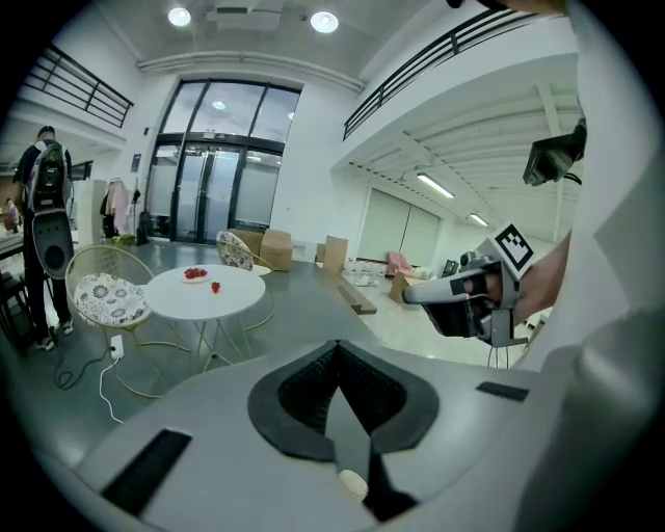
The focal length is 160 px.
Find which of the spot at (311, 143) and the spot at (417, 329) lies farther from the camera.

The spot at (311, 143) is further away.

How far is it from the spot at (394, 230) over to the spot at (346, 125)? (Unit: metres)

Around 3.30 m.

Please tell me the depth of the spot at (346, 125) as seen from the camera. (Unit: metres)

3.18 m, roughly.

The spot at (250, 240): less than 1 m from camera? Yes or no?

No.

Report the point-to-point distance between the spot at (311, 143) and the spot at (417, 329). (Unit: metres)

It's about 4.49 m.

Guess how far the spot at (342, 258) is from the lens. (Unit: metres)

The depth is 4.21 m.

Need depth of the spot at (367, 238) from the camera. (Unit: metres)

It's roughly 4.51 m from the lens.

